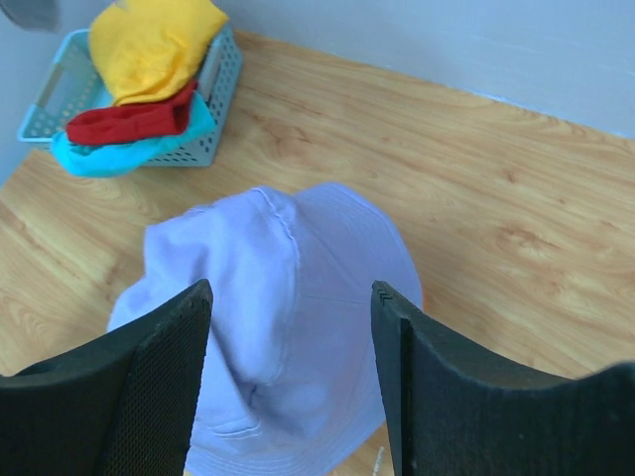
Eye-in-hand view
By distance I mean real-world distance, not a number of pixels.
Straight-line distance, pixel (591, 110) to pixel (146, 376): 0.505 metres.
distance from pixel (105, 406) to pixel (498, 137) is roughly 0.503 metres
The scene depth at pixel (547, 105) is 0.471 metres.
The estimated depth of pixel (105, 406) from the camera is 0.069 metres.
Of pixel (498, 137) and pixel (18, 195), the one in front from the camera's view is pixel (498, 137).
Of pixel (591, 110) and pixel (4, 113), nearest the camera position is pixel (591, 110).
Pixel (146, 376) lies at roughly 0.086 metres from the camera.
